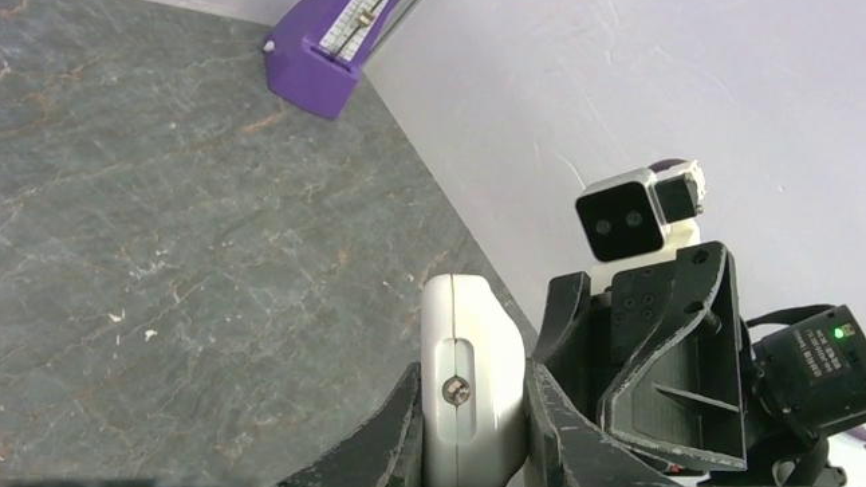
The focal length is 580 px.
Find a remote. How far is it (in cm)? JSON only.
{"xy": [465, 317], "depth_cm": 10.8}
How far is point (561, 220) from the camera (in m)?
0.830
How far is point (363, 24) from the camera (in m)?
0.661
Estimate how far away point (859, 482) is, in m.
0.363
